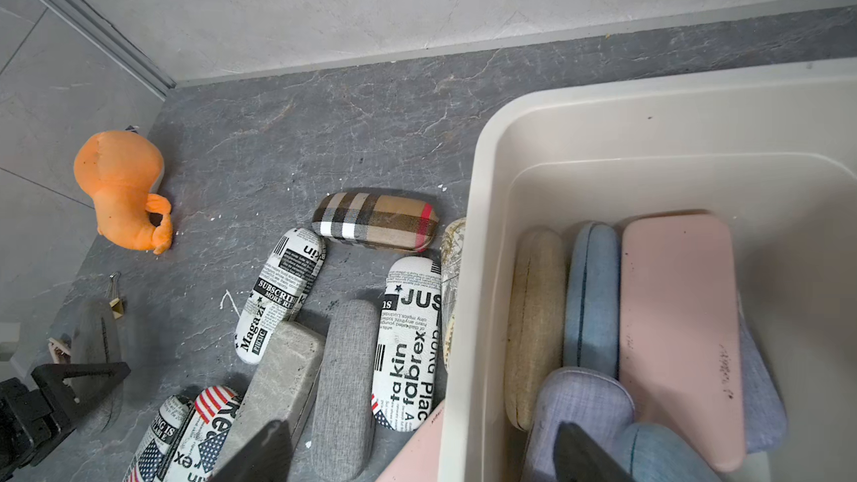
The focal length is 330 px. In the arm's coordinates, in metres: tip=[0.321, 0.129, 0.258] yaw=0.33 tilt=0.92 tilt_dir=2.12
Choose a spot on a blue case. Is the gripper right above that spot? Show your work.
Blue case: pixel (590, 342)
Spot straight below the gripper: (469, 426)
Error right in the picture ~ 0.077 m
Error up in the picture ~ 0.051 m
Picture right, in the arm's axes = (cos(yaw), sin(yaw)) = (cos(0.33), sin(0.33)) = (0.946, 0.324)
Picture up, in the arm's axes = (-sin(yaw), cos(yaw)) = (-0.324, 0.946)
Move = error right * picture right + error up * picture up = 0.077 * (0.946, 0.324) + 0.051 * (-0.324, 0.946) = (0.056, 0.073) m
New position = tip + move = (0.321, 0.129) + (0.056, 0.073) = (0.377, 0.202) m
Distance to move = sqrt(0.056**2 + 0.073**2) = 0.092 m
Lined up (within 0.02 m)? 0.092 >= 0.02, so no
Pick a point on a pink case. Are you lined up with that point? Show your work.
Pink case: pixel (679, 350)
Spot straight below the gripper: (469, 426)
Error right in the picture ~ 0.133 m
Error up in the picture ~ 0.043 m
Picture right, in the arm's axes = (cos(yaw), sin(yaw)) = (cos(0.33), sin(0.33)) = (0.946, 0.324)
Picture up, in the arm's axes = (-sin(yaw), cos(yaw)) = (-0.324, 0.946)
Move = error right * picture right + error up * picture up = 0.133 * (0.946, 0.324) + 0.043 * (-0.324, 0.946) = (0.112, 0.084) m
New position = tip + move = (0.321, 0.129) + (0.112, 0.084) = (0.433, 0.213) m
Distance to move = sqrt(0.112**2 + 0.084**2) = 0.140 m
Lined up (within 0.02 m)? 0.140 >= 0.02, so no
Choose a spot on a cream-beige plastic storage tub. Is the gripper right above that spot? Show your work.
Cream-beige plastic storage tub: pixel (785, 148)
Spot straight below the gripper: (469, 426)
Error right in the picture ~ 0.187 m
Error up in the picture ~ 0.138 m
Picture right, in the arm's axes = (cos(yaw), sin(yaw)) = (cos(0.33), sin(0.33)) = (0.946, 0.324)
Picture up, in the arm's axes = (-sin(yaw), cos(yaw)) = (-0.324, 0.946)
Move = error right * picture right + error up * picture up = 0.187 * (0.946, 0.324) + 0.138 * (-0.324, 0.946) = (0.132, 0.191) m
New position = tip + move = (0.321, 0.129) + (0.132, 0.191) = (0.453, 0.320) m
Distance to move = sqrt(0.132**2 + 0.191**2) = 0.232 m
Lined up (within 0.02 m)? 0.232 >= 0.02, so no
